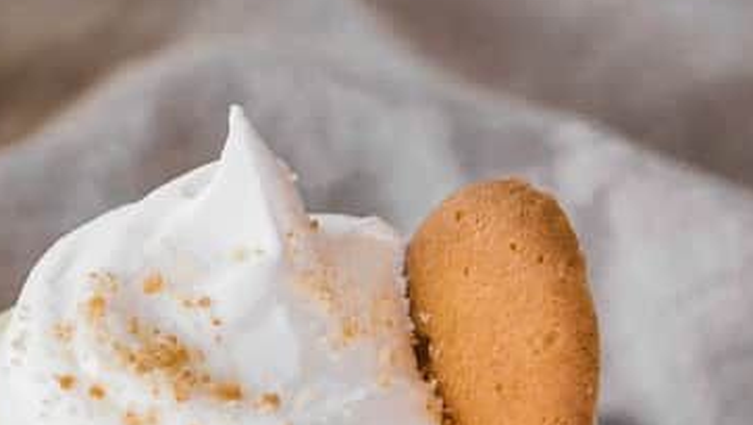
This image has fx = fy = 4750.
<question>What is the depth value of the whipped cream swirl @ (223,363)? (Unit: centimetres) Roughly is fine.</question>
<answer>52 centimetres.</answer>
